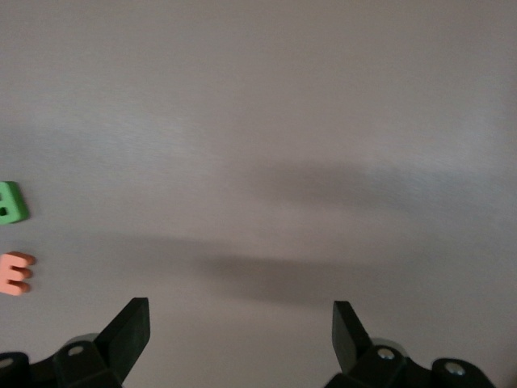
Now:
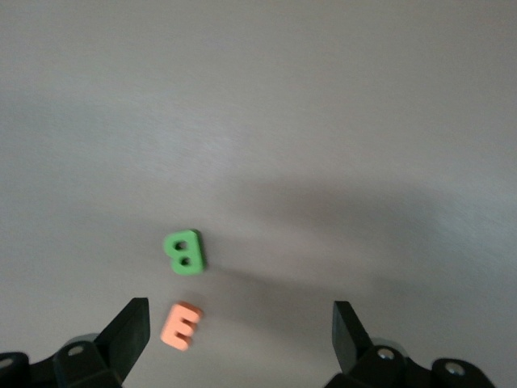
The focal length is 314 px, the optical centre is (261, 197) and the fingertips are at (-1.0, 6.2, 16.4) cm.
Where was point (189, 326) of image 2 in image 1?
[20, 272]
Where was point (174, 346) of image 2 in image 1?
[6, 293]
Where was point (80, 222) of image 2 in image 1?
out of view
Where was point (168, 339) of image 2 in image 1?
[0, 287]
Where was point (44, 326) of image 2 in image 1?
out of view
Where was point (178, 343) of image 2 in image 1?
[11, 290]
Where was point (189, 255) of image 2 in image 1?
[5, 205]
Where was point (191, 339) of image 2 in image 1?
[28, 284]
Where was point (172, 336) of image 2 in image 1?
[4, 284]
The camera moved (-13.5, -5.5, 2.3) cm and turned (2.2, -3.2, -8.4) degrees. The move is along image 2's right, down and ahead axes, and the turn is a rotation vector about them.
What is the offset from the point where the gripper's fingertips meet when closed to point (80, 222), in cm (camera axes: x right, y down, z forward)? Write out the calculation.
In image 1: out of view, so can't triangulate
Depth by eye ≈ 23.5 cm
Right of the camera ≈ -13.7 cm
Down from the camera ≈ 1.9 cm
From the fingertips = (right, down, depth) - fingertips = (-13.7, 1.9, 23.5) - (-1.0, 6.2, 16.4) = (-12.7, -4.3, 7.1) cm
Would closing now pinch that exact spot? no
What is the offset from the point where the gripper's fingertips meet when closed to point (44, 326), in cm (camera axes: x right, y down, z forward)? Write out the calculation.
In image 1: out of view, so can't triangulate
Depth by eye ≈ 24.2 cm
Right of the camera ≈ -16.9 cm
Down from the camera ≈ 10.0 cm
From the fingertips = (right, down, depth) - fingertips = (-16.9, 10.0, 24.2) - (-1.0, 6.2, 16.4) = (-15.9, 3.8, 7.8) cm
Would closing now pinch that exact spot? no
